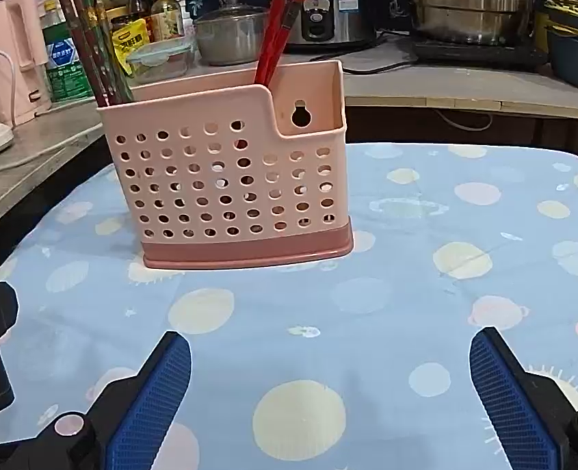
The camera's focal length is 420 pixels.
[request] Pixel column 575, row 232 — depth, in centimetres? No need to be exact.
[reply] Looks like 32 cm.
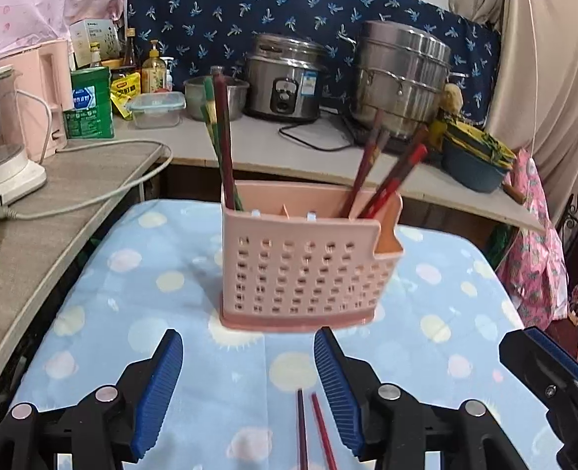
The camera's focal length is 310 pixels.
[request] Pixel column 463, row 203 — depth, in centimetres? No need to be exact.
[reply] Looks like 65 cm.
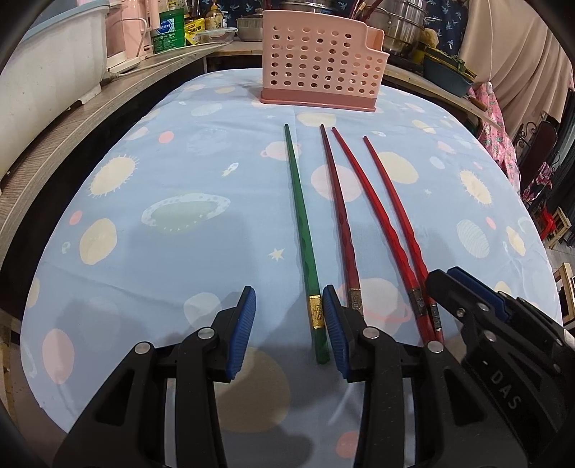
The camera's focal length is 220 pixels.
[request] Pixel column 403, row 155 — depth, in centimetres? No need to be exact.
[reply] Looks like 23 cm.
